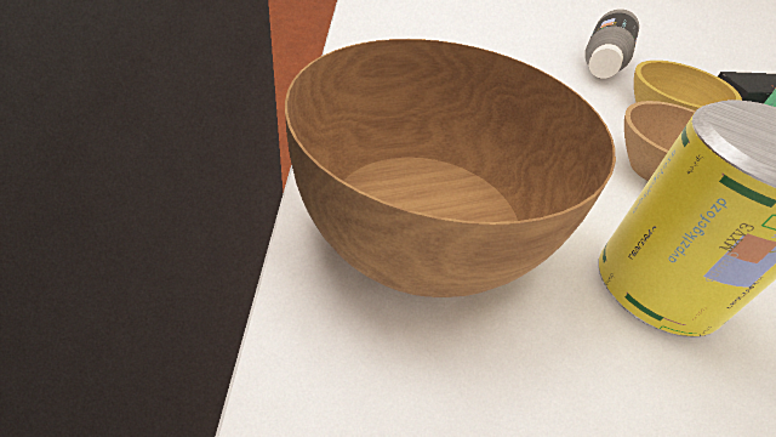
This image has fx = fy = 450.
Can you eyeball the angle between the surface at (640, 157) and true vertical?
31°.
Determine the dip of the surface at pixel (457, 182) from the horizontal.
0°.
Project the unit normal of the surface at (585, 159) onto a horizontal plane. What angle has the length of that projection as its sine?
85°.
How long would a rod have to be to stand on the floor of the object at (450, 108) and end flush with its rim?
81 mm.
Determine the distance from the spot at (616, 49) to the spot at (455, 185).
260 mm.
